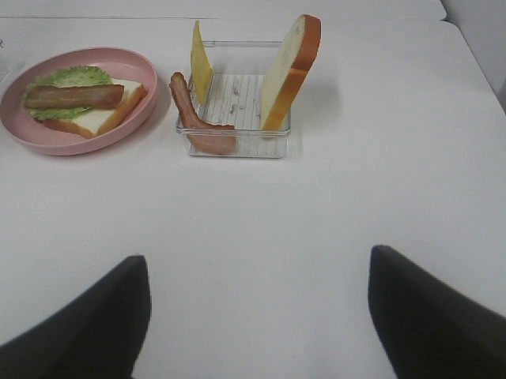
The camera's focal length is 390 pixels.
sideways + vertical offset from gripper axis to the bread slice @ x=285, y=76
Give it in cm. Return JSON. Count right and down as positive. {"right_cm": 4.3, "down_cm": -1.8}
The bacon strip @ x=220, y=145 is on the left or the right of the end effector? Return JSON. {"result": "left"}
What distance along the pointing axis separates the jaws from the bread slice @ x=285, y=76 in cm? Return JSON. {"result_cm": 34.3}
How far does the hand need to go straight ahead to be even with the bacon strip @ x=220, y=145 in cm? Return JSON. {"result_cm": 34.9}
